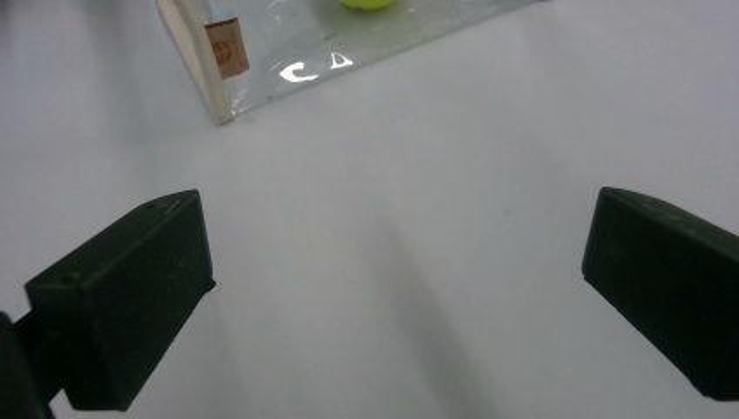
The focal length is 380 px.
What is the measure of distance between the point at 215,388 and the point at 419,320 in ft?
0.30

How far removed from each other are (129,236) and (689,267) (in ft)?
0.32

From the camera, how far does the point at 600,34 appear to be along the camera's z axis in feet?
0.83

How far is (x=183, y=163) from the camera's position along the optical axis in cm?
21.4

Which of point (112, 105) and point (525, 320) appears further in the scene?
point (112, 105)

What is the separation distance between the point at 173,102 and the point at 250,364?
16.7 centimetres

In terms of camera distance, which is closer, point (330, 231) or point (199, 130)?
point (330, 231)

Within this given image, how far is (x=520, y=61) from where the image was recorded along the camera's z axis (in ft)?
0.80

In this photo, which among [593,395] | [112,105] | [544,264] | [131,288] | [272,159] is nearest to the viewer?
[131,288]

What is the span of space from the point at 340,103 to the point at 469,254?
0.12 metres

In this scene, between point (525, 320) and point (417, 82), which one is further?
point (417, 82)

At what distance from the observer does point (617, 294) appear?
80mm

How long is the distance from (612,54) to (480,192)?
142 millimetres

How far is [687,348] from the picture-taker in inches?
2.65

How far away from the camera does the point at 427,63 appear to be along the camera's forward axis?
0.24m

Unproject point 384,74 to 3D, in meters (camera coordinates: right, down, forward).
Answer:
(0.010, -0.086, 0.241)

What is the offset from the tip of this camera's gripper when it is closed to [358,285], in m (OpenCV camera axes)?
(-0.014, 0.029, 0.066)

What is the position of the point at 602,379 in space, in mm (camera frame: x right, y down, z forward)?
(98, 71, 157)

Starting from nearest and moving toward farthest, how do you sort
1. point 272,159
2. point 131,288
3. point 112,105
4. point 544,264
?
1. point 131,288
2. point 544,264
3. point 272,159
4. point 112,105

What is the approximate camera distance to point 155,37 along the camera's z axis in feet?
0.87

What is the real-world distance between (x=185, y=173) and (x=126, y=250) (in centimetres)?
16.3

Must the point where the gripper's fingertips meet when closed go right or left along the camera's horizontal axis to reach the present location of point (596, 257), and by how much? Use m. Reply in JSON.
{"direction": "right", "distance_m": 0.043}

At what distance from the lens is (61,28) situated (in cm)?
27.5

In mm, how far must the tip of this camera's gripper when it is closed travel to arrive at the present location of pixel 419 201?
88

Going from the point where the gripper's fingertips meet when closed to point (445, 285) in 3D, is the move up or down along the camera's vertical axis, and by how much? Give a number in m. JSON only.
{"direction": "down", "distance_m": 0.029}

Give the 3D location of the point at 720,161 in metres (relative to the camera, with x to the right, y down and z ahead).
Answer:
(0.192, -0.026, 0.205)

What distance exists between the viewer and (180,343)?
16.9cm
